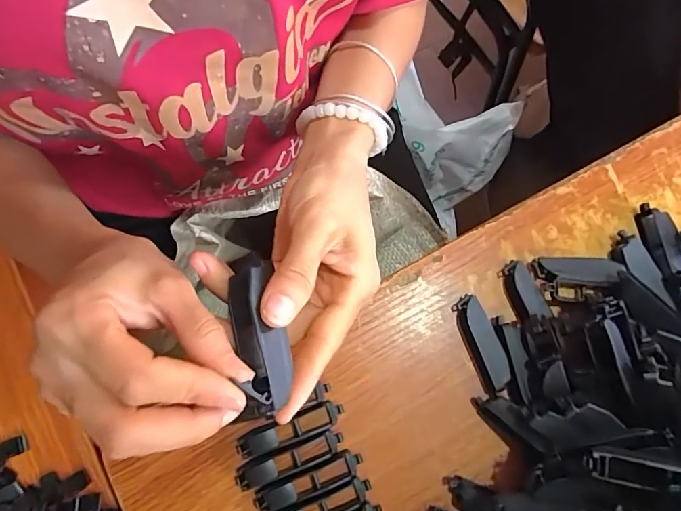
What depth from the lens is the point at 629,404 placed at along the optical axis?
0.938 ft

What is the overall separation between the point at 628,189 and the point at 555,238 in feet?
0.251

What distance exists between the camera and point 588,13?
0.530 m

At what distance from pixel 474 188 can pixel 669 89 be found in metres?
0.272

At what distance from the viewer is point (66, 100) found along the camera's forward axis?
0.225 meters

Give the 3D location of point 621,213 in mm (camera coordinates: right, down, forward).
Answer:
(232, -35, 362)

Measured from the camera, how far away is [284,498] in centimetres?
30.1

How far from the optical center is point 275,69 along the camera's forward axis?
0.250 m

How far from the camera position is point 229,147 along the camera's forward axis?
11.39 inches

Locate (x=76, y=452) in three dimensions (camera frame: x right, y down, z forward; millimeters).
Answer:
(-193, 143, 321)

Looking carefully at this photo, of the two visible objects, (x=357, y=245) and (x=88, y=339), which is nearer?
(x=88, y=339)

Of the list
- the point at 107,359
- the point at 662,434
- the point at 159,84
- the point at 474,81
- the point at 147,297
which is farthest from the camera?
the point at 474,81

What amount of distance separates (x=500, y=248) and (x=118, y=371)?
0.956 ft

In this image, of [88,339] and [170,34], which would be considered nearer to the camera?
[88,339]

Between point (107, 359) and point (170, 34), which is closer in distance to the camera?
point (107, 359)

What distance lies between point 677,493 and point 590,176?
0.235 m

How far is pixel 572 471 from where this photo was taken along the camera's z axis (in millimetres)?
272

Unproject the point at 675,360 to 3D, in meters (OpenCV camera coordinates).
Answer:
(0.222, 0.070, 0.292)

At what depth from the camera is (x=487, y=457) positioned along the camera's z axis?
1.063 ft

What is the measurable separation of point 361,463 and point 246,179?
22.6cm

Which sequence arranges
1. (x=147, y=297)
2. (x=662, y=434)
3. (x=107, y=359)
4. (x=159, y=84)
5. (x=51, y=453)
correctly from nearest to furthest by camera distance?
(x=107, y=359) < (x=147, y=297) < (x=159, y=84) < (x=662, y=434) < (x=51, y=453)

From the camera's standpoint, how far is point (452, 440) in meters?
0.326

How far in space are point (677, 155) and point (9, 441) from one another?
57.2 cm
